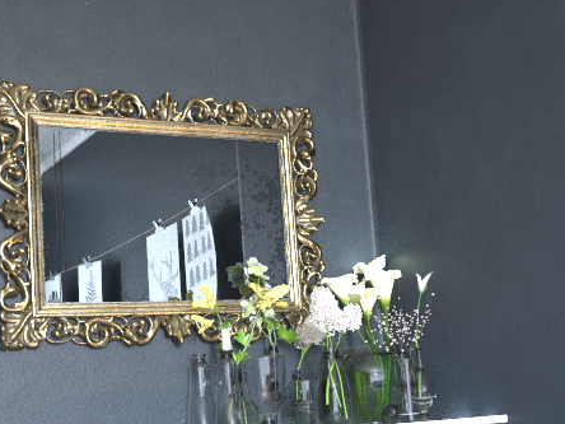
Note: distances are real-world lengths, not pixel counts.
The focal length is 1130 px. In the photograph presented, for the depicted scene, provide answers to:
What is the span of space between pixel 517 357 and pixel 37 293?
4.49 ft

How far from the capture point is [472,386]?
3.33 metres

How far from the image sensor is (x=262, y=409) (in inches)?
130

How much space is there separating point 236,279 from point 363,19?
1057mm

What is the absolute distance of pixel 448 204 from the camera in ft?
11.4

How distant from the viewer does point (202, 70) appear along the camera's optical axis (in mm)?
3652

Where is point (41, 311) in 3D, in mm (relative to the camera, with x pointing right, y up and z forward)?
(-679, -281, 3222)

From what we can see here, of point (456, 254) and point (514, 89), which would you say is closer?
point (514, 89)

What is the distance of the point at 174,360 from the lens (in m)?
3.41

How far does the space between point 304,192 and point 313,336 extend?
51 centimetres

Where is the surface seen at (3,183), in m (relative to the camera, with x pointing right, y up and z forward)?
(-0.79, 0.08, 3.24)

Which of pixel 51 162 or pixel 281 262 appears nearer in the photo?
pixel 51 162

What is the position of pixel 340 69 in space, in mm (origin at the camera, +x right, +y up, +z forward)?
(201, 489, 3900)

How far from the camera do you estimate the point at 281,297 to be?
360 cm

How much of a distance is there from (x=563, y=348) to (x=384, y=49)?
130cm

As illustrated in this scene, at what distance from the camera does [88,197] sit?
11.0ft

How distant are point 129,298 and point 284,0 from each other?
118 cm

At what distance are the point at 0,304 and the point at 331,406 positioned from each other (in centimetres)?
98

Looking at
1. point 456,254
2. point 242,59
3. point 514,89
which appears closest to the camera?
point 514,89

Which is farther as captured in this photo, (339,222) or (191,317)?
(339,222)

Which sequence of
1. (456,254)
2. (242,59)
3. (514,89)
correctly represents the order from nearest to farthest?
(514,89)
(456,254)
(242,59)

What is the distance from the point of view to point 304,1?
12.8ft

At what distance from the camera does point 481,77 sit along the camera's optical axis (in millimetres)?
3337
